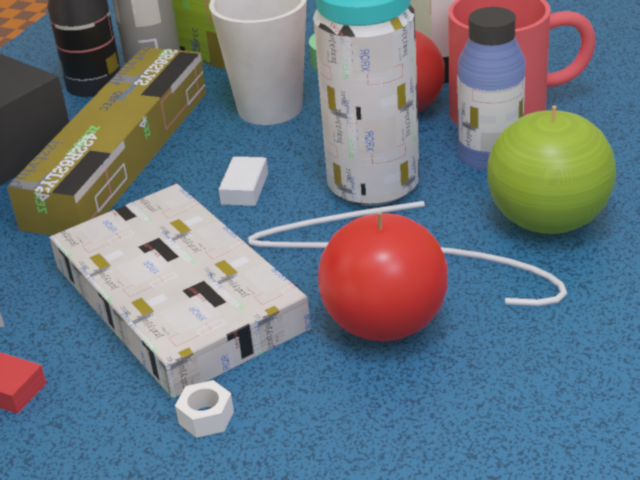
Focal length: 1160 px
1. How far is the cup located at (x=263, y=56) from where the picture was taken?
81.8 centimetres
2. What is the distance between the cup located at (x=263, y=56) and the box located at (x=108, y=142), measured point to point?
12.6 centimetres
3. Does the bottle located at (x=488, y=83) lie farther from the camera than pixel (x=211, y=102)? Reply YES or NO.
NO
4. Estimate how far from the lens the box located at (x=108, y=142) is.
78.4 centimetres
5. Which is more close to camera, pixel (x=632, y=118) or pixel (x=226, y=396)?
pixel (x=226, y=396)
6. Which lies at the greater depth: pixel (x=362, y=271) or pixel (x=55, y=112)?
pixel (x=55, y=112)
